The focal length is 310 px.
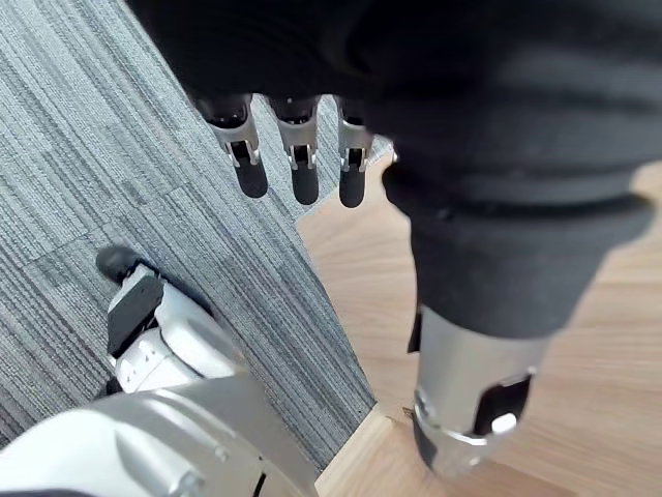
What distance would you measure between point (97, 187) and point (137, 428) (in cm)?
50.1

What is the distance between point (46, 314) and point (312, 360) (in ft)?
1.431

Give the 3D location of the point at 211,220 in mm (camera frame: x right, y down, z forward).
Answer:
(-244, -69, 598)

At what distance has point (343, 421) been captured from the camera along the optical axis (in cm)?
65.2

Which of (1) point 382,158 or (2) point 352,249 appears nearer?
(1) point 382,158

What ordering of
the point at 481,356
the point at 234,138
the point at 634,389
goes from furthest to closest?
1. the point at 634,389
2. the point at 234,138
3. the point at 481,356

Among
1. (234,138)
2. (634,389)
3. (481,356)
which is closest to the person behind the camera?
(481,356)

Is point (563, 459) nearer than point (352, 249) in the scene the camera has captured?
Yes

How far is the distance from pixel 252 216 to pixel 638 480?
638mm

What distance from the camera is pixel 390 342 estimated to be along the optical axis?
0.512 m

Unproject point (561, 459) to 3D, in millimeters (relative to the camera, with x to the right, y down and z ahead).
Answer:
(235, 216, 336)

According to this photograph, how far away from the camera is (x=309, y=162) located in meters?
0.156

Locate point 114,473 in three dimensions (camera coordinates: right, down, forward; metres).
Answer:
(-0.105, 0.101, 0.146)

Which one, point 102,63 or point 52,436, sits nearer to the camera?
point 52,436

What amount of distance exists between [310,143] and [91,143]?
1.870 ft

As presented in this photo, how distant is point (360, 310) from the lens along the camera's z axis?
21.61 inches

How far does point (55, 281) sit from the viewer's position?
0.475 metres

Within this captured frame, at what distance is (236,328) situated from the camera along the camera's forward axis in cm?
58.5

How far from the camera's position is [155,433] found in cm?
17.1

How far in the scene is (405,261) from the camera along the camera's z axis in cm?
40.6

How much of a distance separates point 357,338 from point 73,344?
45.1 cm

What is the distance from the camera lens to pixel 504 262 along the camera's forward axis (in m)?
0.048

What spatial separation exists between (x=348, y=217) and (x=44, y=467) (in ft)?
1.292
